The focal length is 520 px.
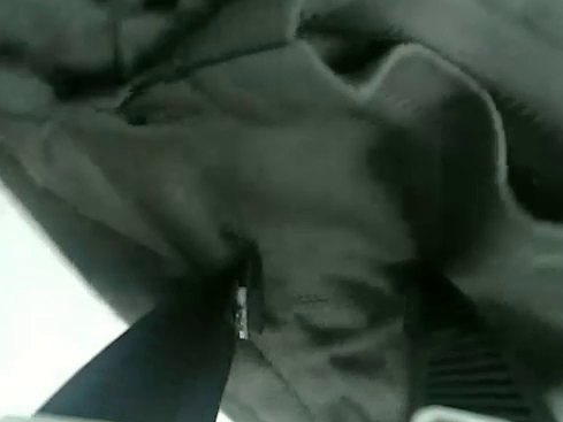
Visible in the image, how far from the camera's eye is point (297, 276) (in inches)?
4.85

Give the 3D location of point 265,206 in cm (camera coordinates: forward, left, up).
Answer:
(11.7, 0.4, 0.1)

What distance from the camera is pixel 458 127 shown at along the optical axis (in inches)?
4.29

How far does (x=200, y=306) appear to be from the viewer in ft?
0.361

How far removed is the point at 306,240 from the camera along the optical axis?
12.1 centimetres

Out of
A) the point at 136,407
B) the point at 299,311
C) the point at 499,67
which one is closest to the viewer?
the point at 136,407

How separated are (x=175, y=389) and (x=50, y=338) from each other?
0.167ft

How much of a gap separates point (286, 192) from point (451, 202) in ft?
0.121

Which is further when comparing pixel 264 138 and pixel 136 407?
pixel 264 138

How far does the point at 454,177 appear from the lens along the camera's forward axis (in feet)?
0.372

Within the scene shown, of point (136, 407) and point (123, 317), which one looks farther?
point (123, 317)

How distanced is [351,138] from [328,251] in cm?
2.7

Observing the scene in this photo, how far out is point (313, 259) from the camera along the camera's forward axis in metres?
0.122

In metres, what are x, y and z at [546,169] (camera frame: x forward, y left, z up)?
(0.112, -0.057, 0.009)

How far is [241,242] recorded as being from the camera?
4.74 inches

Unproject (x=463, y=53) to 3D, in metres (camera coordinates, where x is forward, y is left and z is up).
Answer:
(0.104, -0.036, 0.032)

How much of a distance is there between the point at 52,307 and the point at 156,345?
37 millimetres

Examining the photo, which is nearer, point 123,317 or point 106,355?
point 106,355

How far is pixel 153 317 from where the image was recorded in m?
0.105

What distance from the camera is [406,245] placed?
121mm

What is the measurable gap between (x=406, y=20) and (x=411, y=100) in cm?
1.6

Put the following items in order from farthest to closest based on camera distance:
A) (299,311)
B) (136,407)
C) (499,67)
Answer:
1. (299,311)
2. (499,67)
3. (136,407)
